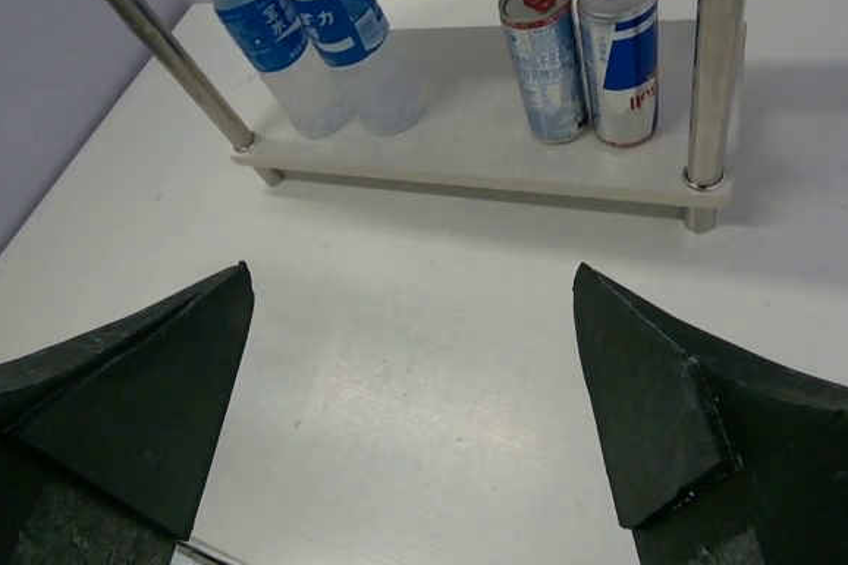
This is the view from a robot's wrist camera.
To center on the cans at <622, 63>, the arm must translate right.
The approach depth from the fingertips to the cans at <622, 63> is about 25.5 centimetres.
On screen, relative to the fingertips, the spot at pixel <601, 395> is lower.
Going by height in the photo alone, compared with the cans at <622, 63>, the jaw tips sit lower.
